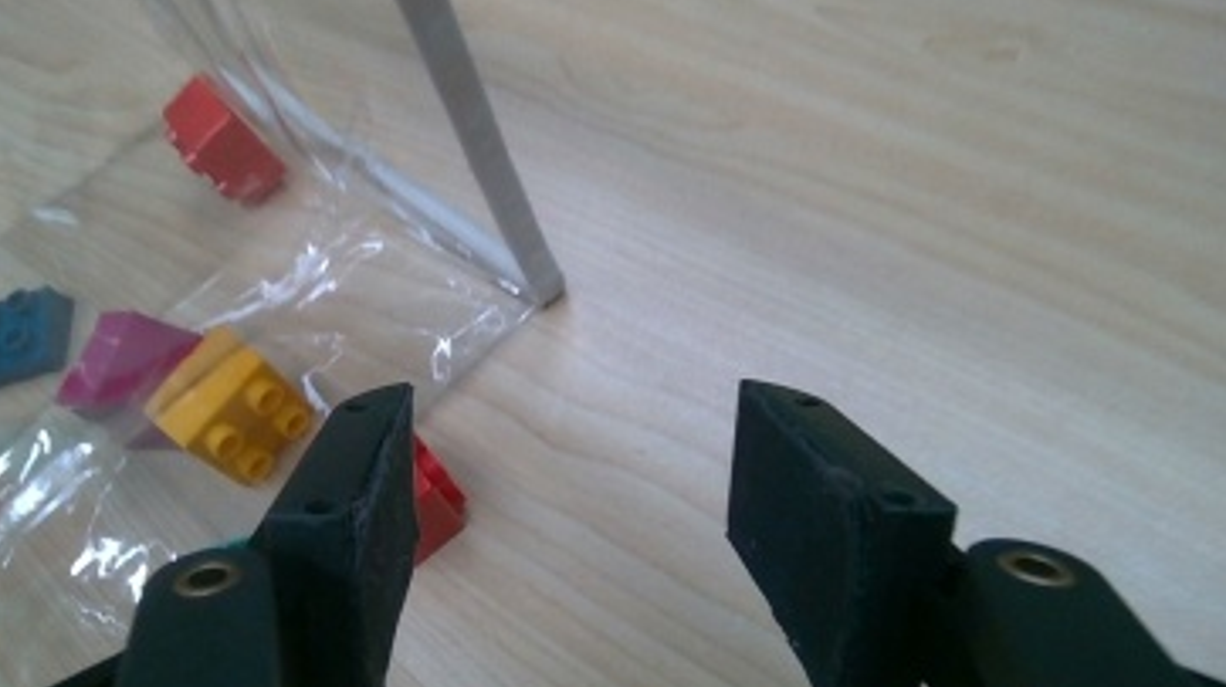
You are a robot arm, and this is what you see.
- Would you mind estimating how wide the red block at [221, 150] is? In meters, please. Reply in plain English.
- Measured across, the red block at [221, 150] comes to 0.024 m.
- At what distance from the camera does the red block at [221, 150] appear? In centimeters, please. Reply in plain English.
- Relative to the camera, the red block at [221, 150] sits at a depth of 24.7 cm.
